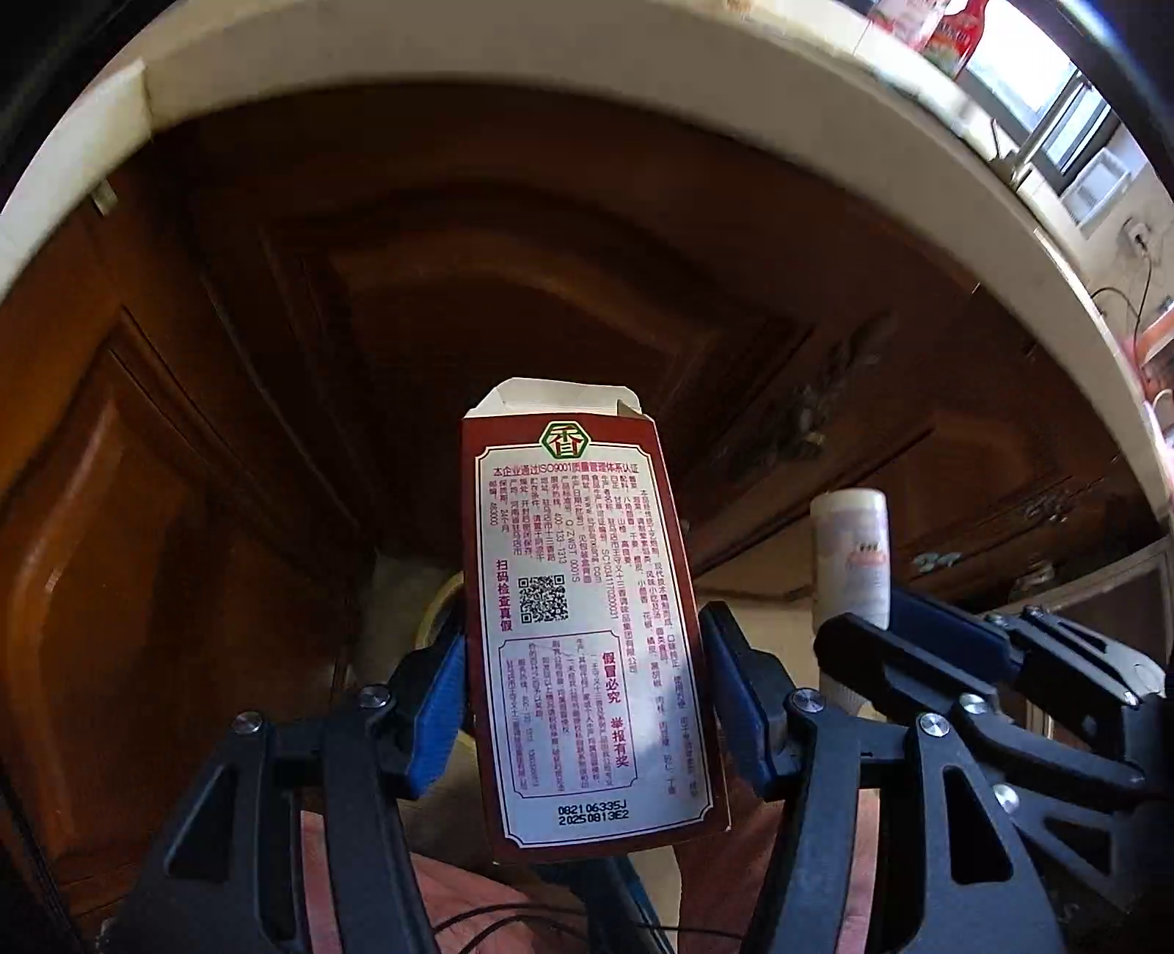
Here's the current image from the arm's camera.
Prompt: will need to grip the dark red carton near x=587, y=624, how wide is it
Response: 52 mm

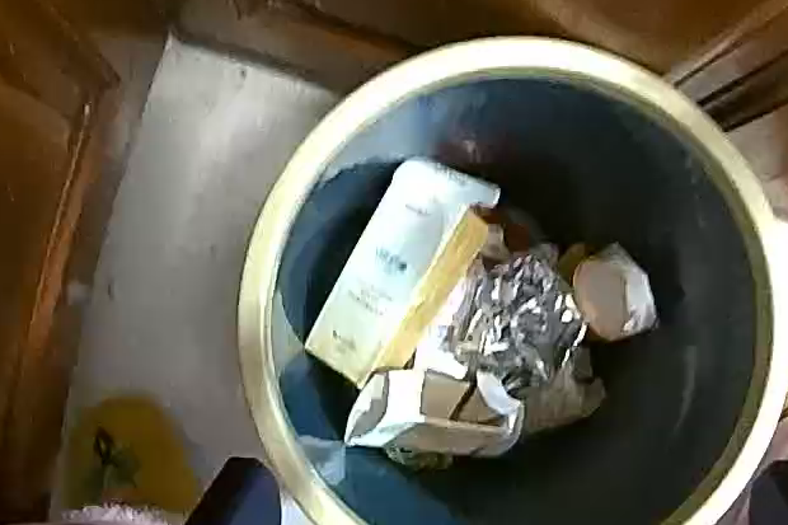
Prompt: will need to grip the white-and-yellow carton near x=395, y=266, how wide is it
Response: 60 mm

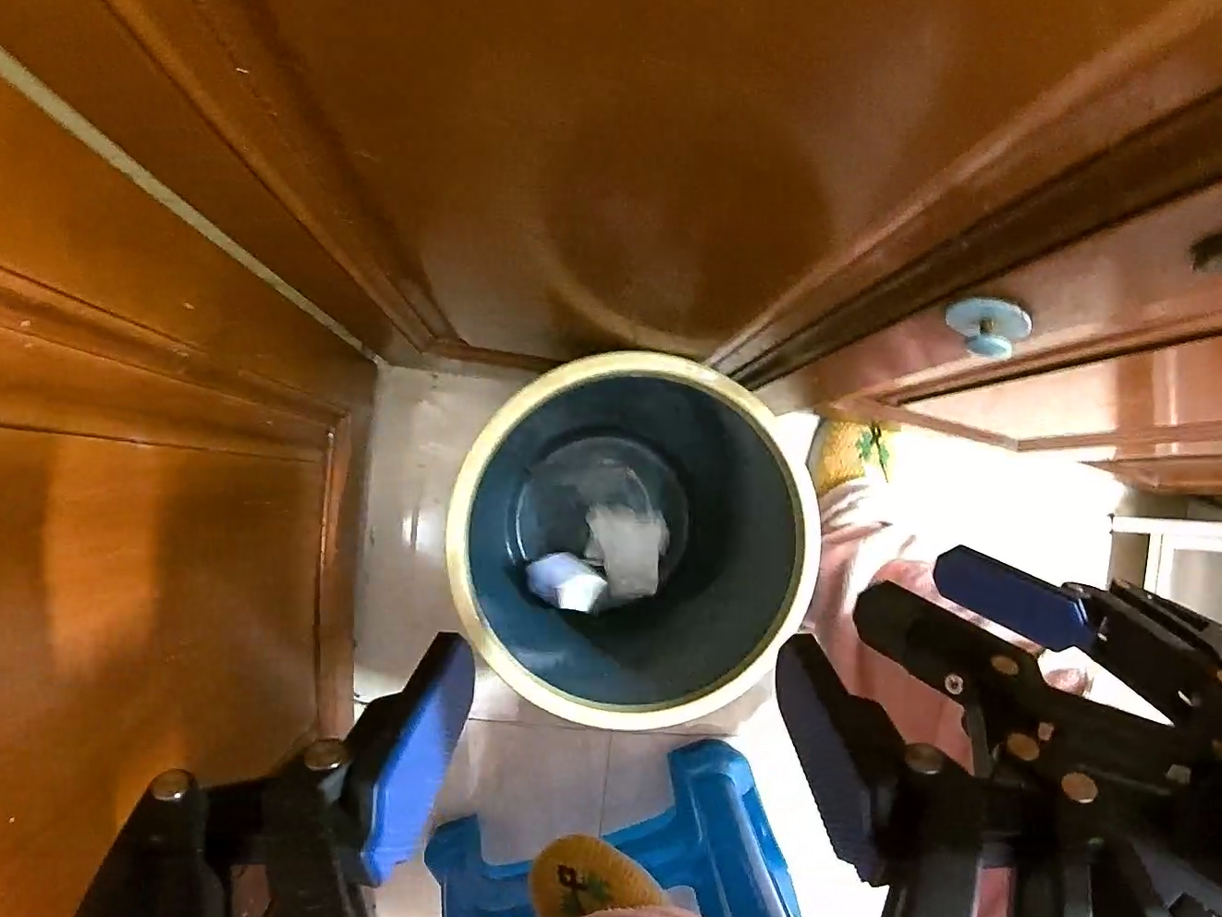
Prompt: will need to grip the round waste bin near x=472, y=511, how wide is it
Response: 237 mm

